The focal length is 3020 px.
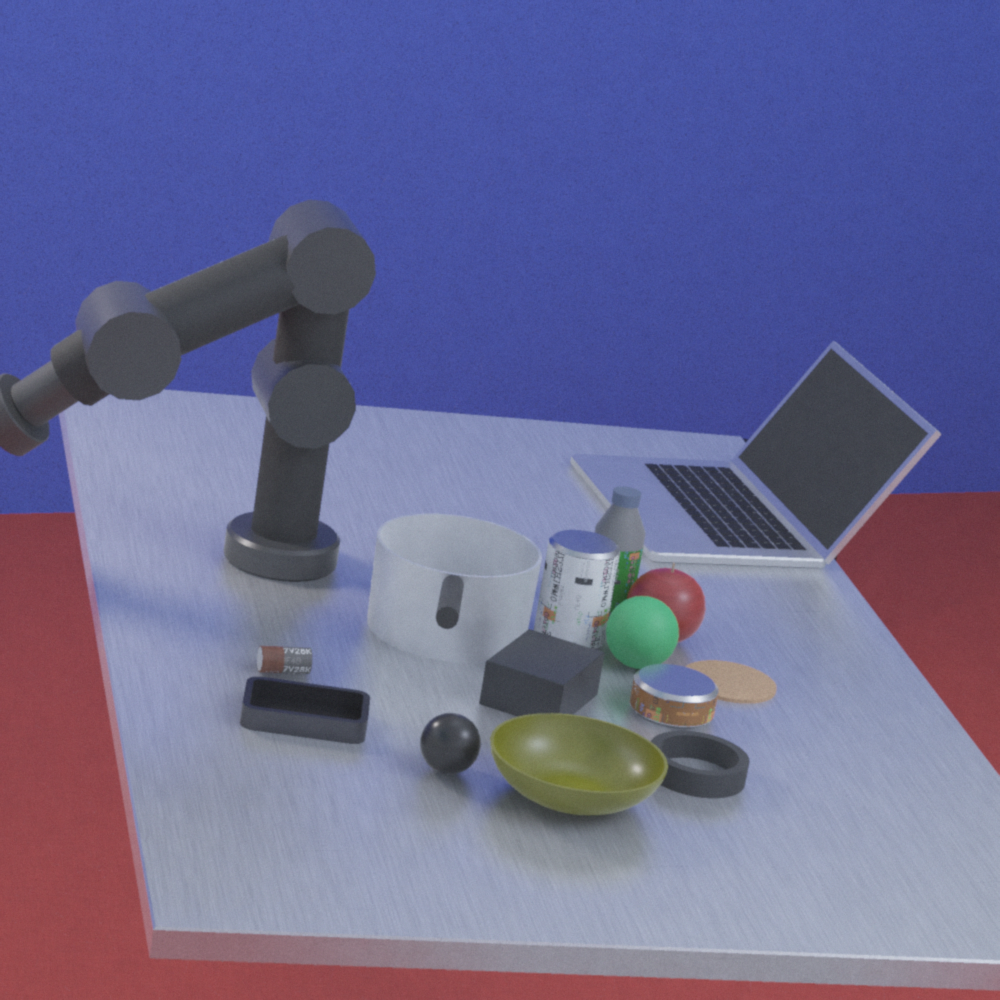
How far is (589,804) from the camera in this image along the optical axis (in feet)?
8.87

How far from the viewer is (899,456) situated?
11.318 ft

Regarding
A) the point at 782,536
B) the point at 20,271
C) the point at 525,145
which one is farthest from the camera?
the point at 525,145

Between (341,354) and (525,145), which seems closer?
(341,354)

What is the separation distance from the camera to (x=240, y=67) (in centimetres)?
524.6

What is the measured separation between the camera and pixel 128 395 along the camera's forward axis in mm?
2983

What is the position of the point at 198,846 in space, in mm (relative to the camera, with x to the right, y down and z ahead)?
(-257, 296, 2579)

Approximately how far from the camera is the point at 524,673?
9.576ft

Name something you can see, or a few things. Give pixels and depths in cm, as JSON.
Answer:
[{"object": "laptop", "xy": [778, 476], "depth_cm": 362.3}, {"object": "box", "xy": [541, 676], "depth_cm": 291.5}]

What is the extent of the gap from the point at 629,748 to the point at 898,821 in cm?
26.3

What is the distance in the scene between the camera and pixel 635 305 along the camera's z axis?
5.78 m

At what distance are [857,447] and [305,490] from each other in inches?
28.44

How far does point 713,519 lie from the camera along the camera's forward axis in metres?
3.51

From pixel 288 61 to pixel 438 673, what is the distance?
2482 mm

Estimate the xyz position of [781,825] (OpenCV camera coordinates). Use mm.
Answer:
(260, 301, 2794)

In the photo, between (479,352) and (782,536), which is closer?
(782,536)

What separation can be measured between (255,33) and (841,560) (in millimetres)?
1531

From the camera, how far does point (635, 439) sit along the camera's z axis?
3788 mm
